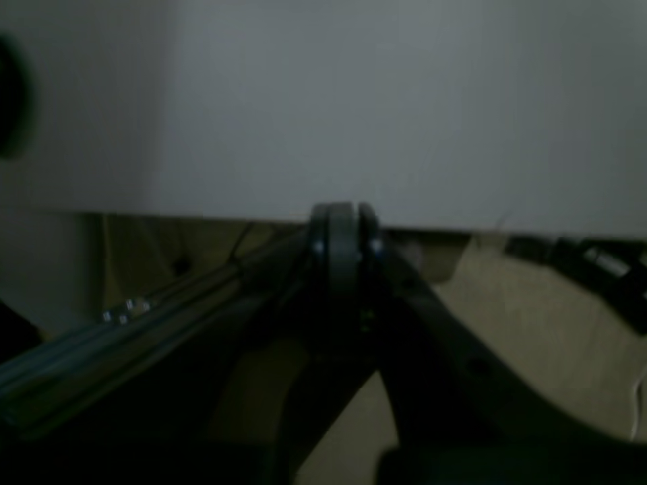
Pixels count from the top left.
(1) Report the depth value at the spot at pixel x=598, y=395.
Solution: The spot at pixel x=598, y=395 sits about 85.3 centimeters away.
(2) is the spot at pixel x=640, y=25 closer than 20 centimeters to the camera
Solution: Yes
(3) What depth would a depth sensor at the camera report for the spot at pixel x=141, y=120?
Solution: Depth: 23.8 centimeters.
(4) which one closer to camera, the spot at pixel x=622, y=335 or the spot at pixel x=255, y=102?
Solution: Should be the spot at pixel x=255, y=102.
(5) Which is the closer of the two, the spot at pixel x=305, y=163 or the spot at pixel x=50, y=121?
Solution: the spot at pixel x=305, y=163
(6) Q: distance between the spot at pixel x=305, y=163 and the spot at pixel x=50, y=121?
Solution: That's roughly 22.5 centimeters.
